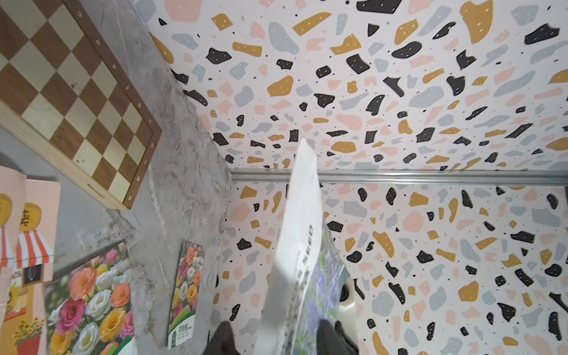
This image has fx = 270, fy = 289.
Comparing how far point (43,129) and point (125,133) are from the camera, the nearer is point (43,129).
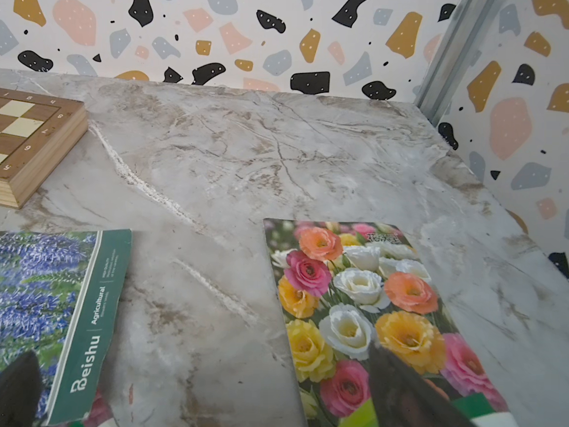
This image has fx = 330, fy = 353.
Comparing how far point (115,249) and point (247,13) are from the camera, the nearer is point (115,249).
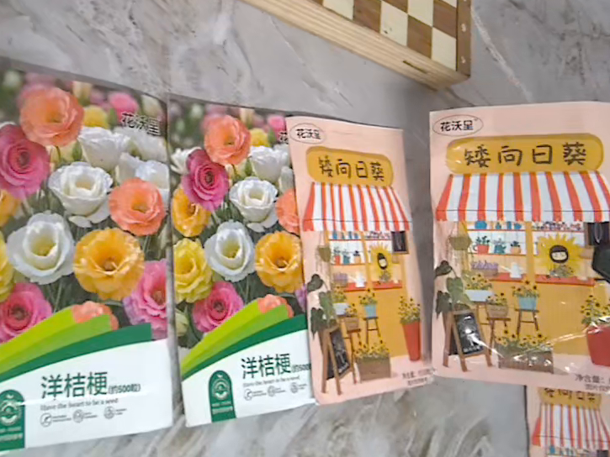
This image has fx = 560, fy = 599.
Comparing how far point (194,389) and point (312,23) are from the camera, the nearer is point (194,389).
